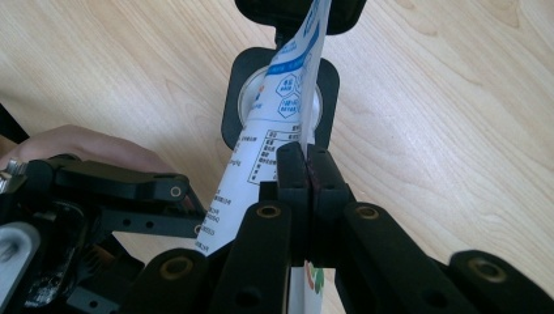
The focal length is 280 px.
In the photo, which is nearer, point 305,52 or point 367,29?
point 305,52

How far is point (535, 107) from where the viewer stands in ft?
0.866

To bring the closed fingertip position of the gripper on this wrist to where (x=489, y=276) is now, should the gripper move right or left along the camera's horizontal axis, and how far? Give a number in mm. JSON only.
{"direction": "right", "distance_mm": 33}

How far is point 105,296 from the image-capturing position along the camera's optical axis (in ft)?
0.449

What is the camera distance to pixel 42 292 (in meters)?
0.122

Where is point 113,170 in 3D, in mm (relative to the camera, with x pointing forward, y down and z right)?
(135, 6, -78)

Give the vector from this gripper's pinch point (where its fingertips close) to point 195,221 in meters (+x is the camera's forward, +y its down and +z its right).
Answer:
(0.028, 0.023, -0.049)

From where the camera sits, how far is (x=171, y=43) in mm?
271

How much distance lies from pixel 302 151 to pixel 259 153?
24 millimetres

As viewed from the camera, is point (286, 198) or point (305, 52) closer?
point (286, 198)

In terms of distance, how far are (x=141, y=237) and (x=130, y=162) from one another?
0.442 ft

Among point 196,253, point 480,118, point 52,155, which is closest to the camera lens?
point 196,253

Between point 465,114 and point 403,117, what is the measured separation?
0.059 meters

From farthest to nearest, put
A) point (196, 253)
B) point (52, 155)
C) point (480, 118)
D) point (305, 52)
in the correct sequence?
point (480, 118), point (52, 155), point (305, 52), point (196, 253)

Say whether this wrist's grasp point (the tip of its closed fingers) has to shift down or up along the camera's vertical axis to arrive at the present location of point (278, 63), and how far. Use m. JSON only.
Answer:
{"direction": "up", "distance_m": 0.054}

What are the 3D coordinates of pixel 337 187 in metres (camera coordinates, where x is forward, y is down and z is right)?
(0.080, 0.008, 0.017)

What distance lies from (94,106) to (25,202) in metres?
0.183

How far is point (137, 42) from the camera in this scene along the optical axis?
0.272 m

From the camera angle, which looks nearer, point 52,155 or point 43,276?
point 43,276

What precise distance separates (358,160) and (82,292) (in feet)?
0.741

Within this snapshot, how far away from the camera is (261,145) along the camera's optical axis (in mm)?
129

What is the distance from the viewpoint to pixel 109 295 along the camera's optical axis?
139mm

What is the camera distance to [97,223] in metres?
0.128

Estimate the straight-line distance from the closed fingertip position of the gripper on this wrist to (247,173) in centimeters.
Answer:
2.5

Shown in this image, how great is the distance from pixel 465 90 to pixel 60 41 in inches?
15.41

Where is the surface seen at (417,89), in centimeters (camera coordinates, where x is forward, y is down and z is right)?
(26.6, -6.4, 13.4)

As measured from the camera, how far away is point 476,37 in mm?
264
